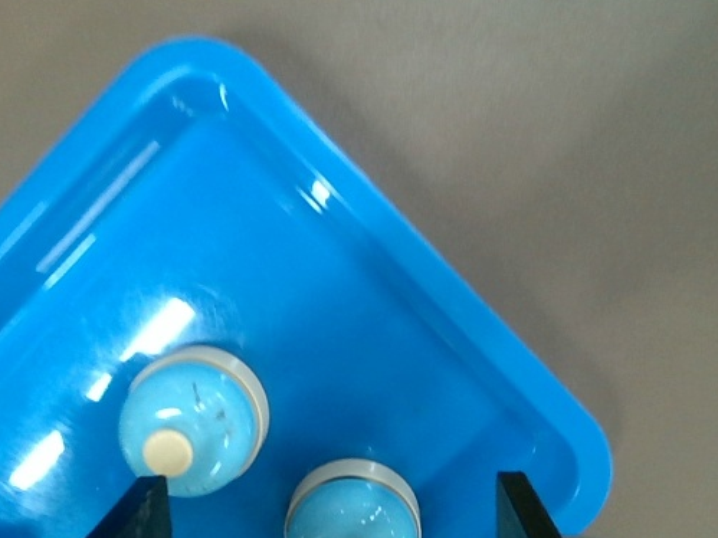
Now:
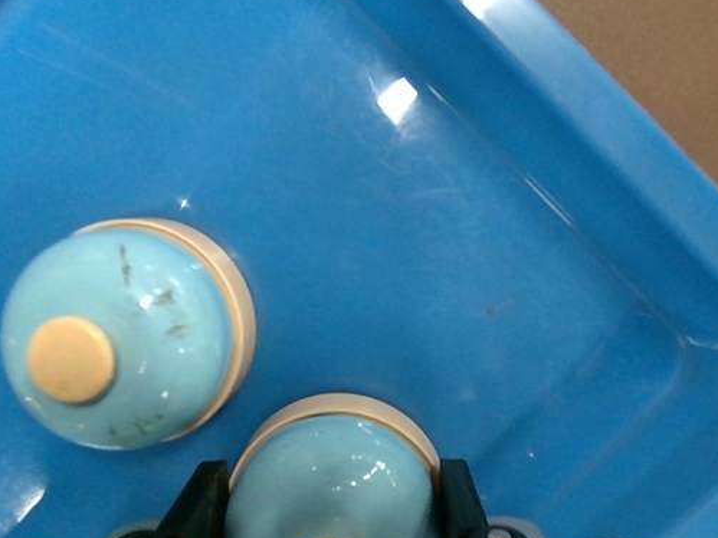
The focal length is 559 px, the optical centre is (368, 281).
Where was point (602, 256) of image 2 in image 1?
[477, 374]
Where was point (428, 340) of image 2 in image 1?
[373, 422]
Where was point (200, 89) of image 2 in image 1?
[231, 272]
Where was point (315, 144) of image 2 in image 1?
[303, 306]
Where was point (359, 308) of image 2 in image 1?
[331, 403]
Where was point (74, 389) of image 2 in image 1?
[172, 470]
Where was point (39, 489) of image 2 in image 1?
hidden
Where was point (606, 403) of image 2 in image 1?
[480, 459]
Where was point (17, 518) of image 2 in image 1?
hidden
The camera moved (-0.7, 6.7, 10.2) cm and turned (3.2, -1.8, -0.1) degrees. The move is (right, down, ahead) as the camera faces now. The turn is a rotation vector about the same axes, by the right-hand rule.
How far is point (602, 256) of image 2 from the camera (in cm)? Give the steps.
In image 1: (477, 374)
Lens distortion: small
With the camera's turn undone = (477, 374) rotated by (-3.2, 1.8, 0.1) degrees = (496, 407)
Parallax in y = 407 − 256 = 151 px
Pixels from centre = 407 − 281 = 126 px
Depth = (focal length × move down − pixels from centre × move ahead) ÷ parallax = (559 × 6.7 − 126 × 10.2) ÷ 151 = (3745.3 − 1285.2) ÷ 151 = 2460.1 ÷ 151 = 16.3 cm
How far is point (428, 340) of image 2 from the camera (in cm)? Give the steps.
In image 1: (373, 422)
Lens distortion: small
With the camera's turn undone = (373, 422) rotated by (-3.2, 1.8, 0.1) degrees = (391, 456)
Parallax in y = 456 − 340 = 116 px
Pixels from centre = 456 − 281 = 175 px
Depth = (focal length × move down − pixels from centre × move ahead) ÷ parallax = (559 × 6.7 − 175 × 10.2) ÷ 116 = (3745.3 − 1785) ÷ 116 = 1960.3 ÷ 116 = 16.9 cm
